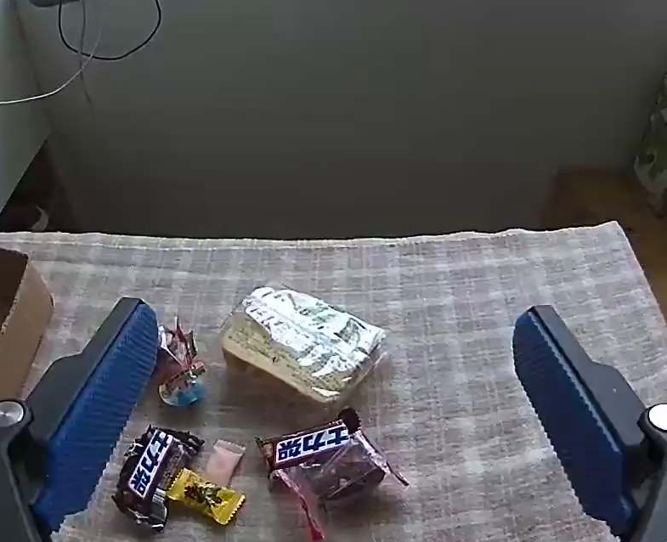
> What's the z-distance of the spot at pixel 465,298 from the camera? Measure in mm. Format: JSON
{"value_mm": 455}
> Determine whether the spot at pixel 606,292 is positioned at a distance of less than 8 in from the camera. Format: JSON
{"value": false}
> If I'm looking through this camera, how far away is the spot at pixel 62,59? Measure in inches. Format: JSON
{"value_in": 28.7}
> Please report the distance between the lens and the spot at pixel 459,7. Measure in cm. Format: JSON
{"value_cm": 68.6}
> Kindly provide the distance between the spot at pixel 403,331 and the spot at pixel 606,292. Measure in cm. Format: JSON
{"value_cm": 20.0}
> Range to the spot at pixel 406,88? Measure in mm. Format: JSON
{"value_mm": 788}
